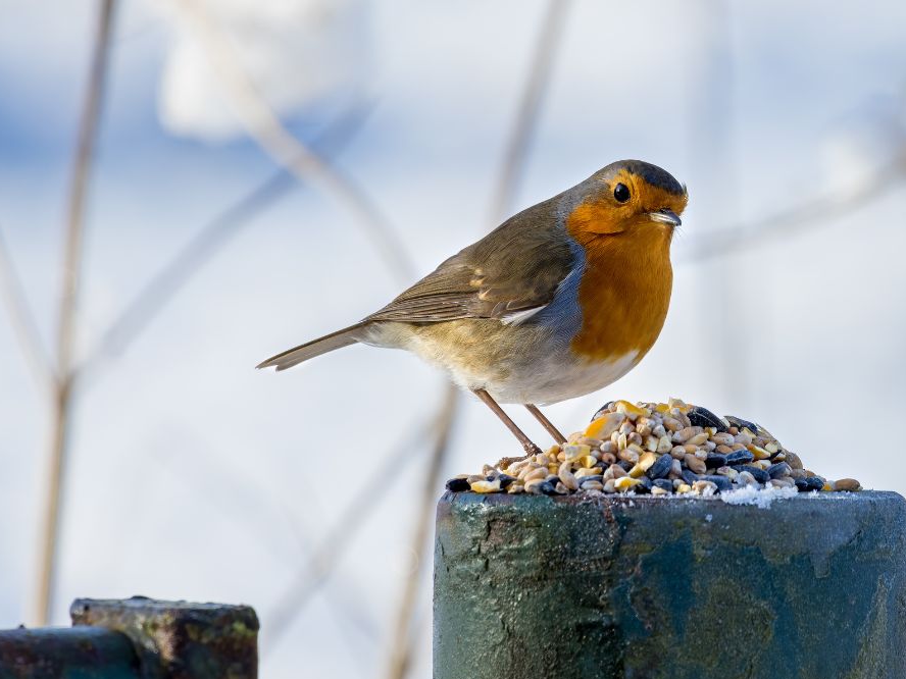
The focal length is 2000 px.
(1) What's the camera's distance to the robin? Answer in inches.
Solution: 24 inches
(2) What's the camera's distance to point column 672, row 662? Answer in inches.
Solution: 17 inches
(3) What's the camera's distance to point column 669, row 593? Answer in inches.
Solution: 17 inches
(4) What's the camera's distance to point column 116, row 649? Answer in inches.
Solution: 15 inches
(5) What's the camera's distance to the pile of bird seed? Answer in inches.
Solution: 18 inches
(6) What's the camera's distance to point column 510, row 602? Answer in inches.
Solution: 18 inches
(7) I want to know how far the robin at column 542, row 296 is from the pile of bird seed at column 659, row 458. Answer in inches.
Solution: 6 inches
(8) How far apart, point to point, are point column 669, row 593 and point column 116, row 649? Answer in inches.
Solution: 5 inches
